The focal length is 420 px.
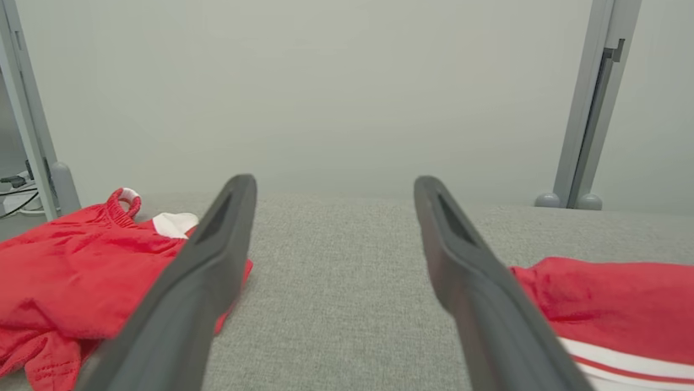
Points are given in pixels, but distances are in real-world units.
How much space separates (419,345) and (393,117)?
48.7 cm

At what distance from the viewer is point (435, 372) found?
0.820 feet

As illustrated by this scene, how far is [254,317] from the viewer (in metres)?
0.293

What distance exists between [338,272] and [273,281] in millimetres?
50

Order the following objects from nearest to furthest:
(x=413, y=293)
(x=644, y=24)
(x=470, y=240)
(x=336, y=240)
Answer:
(x=470, y=240), (x=413, y=293), (x=336, y=240), (x=644, y=24)

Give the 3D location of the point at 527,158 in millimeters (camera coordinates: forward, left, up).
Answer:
(697, -305, 62)

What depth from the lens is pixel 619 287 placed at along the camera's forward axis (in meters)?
0.242

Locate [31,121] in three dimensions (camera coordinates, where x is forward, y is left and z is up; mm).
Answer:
(906, 708, 166)

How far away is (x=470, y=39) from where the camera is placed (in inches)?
24.37

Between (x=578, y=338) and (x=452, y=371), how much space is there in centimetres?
7.5

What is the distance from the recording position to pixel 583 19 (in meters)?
0.585

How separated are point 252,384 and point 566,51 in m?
0.621

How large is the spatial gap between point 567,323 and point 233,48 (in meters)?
0.627

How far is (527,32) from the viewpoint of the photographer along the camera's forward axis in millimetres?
603

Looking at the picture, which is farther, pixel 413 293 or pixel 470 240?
pixel 413 293

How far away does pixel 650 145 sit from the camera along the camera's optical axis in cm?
66.0

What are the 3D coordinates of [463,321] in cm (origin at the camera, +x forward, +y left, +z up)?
(7.7, -2.1, -2.3)

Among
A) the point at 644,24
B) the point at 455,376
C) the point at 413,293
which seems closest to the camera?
the point at 455,376

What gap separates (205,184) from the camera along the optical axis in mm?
819

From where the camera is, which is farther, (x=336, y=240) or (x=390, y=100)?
(x=390, y=100)

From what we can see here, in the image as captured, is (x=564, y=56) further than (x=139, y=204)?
Yes

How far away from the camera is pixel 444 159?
28.29 inches

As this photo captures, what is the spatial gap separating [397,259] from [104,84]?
68.6 centimetres
